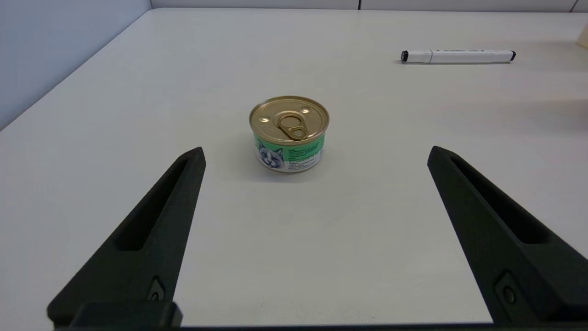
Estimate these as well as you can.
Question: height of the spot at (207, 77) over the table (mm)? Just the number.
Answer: 0

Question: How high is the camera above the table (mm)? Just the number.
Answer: 173

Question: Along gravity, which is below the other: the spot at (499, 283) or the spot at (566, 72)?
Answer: spot at (566, 72)

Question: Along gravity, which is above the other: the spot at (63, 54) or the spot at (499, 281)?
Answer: spot at (499, 281)

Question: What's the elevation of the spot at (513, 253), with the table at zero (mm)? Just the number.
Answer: 107

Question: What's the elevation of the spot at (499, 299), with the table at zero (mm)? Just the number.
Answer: 93

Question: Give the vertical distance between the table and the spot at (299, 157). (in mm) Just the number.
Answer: 18

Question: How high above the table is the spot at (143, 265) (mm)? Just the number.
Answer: 109

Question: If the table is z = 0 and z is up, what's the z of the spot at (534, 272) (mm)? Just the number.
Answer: 110

